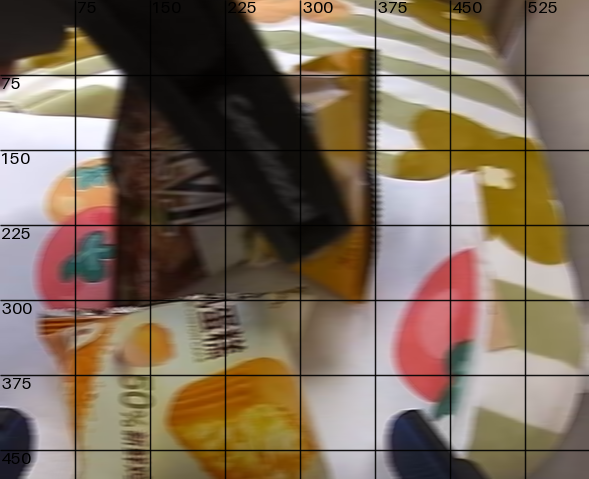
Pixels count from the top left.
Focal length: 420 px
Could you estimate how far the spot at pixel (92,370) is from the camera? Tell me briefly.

Roughly 0.103 m.

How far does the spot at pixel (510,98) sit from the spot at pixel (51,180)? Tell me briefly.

Around 0.739 m.

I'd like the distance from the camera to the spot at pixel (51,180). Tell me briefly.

0.191 m, roughly.

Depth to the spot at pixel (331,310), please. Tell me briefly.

About 0.177 m.

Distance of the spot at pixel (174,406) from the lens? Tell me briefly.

Estimated at 0.097 m.

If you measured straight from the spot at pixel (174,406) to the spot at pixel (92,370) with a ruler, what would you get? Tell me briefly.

roughly 0.027 m

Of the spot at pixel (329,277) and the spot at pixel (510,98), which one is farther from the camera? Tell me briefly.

Looks like the spot at pixel (510,98).

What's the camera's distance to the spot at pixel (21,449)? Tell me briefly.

About 0.083 m.

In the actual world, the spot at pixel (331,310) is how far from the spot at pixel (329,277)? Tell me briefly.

Estimated: 0.014 m.

